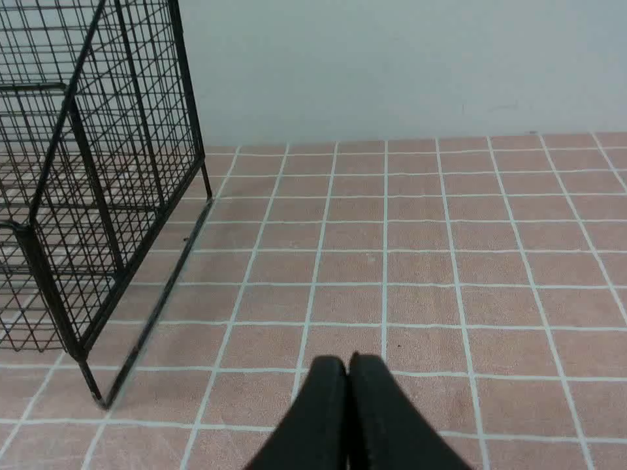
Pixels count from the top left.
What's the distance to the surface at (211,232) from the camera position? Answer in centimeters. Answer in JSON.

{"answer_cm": 49.6}

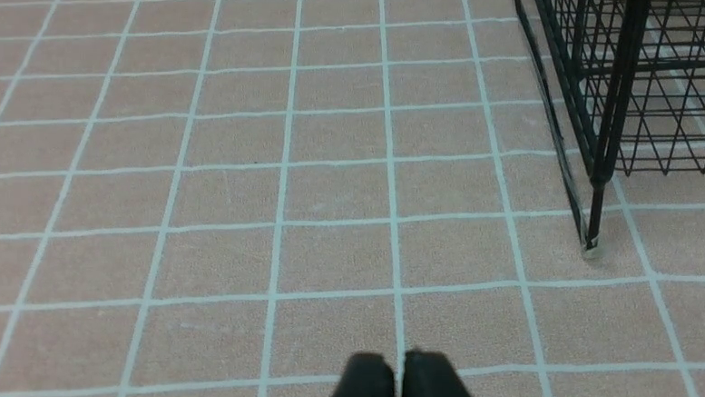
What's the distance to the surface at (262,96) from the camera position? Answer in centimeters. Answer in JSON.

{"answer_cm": 40.6}

